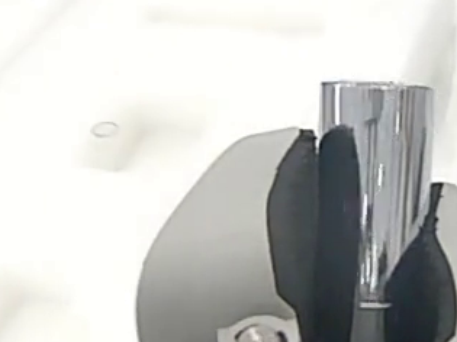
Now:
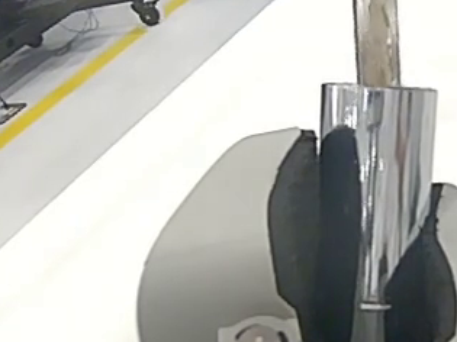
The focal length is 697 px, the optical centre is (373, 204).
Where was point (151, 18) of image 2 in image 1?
out of view
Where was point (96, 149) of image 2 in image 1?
out of view
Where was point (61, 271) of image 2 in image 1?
out of view
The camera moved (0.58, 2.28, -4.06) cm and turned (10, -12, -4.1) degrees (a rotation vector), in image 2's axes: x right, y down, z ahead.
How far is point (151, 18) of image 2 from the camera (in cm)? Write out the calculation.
Same point in image 1: out of view, so can't triangulate
Depth ≈ 260.2 cm
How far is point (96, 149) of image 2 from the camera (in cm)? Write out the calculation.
Same point in image 1: out of view, so can't triangulate
Depth ≈ 186.5 cm
